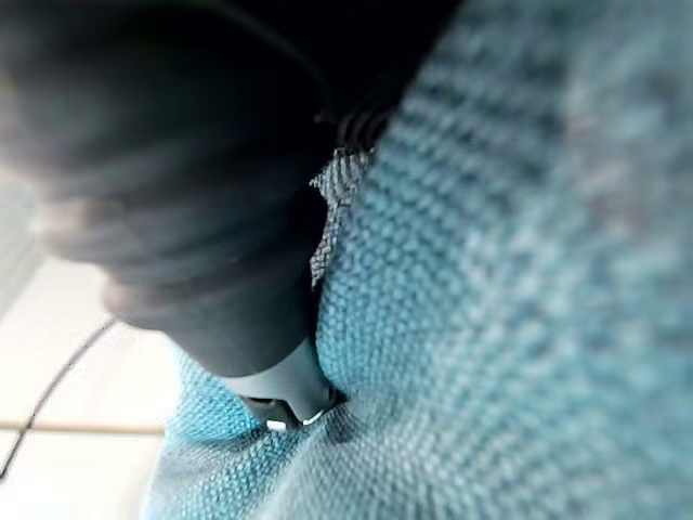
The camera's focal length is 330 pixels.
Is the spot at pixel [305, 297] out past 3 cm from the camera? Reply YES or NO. YES
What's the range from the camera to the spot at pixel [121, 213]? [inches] I'd estimate 1.6 in.
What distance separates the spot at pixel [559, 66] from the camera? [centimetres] Roughly 3.1 cm from the viewpoint.
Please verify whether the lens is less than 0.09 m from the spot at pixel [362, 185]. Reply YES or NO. YES
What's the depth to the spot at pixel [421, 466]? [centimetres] 4.9 cm from the camera.
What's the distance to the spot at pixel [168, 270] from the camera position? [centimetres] 4.6 cm, roughly.
